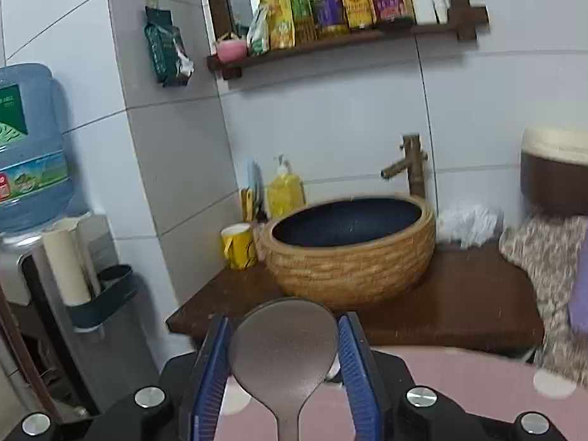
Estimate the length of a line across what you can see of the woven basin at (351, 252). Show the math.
Real size ≈ 34.1 cm
Edges: (266, 262), (434, 243)
Apparent size = √((434 - 266)² + (262 - 243)²) = 169 px
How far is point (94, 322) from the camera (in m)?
0.746
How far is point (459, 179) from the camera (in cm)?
96.5
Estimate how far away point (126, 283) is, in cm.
83.9
